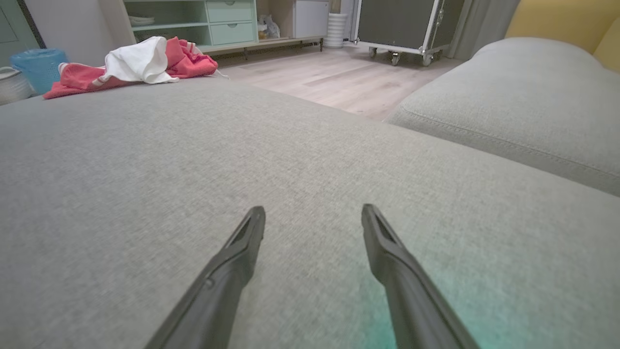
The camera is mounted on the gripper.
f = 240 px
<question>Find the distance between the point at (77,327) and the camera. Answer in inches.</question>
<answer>3.4</answer>
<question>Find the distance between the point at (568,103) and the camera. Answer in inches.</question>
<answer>15.4</answer>
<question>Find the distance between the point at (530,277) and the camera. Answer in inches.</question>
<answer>4.1</answer>
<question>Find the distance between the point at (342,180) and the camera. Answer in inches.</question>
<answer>6.2</answer>
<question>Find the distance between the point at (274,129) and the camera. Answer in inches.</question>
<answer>8.8</answer>
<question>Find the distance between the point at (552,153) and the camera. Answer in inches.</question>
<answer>12.6</answer>
